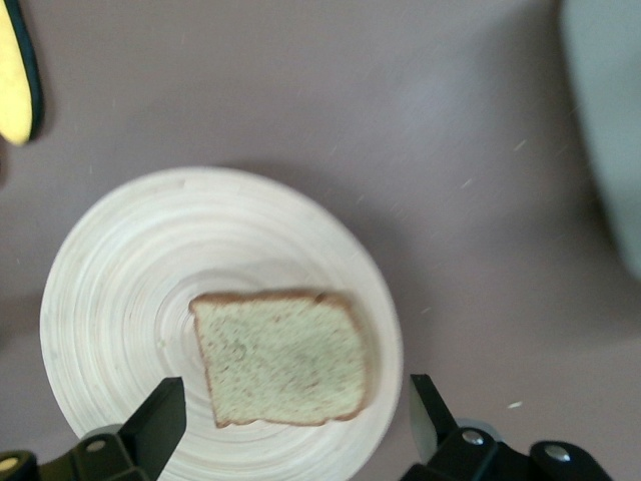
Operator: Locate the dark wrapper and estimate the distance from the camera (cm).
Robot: no dark wrapper in view
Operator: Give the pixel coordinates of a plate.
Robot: (140, 282)
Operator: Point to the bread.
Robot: (281, 357)
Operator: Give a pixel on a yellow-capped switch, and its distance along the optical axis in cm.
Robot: not in view
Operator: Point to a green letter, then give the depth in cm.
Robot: no green letter in this image
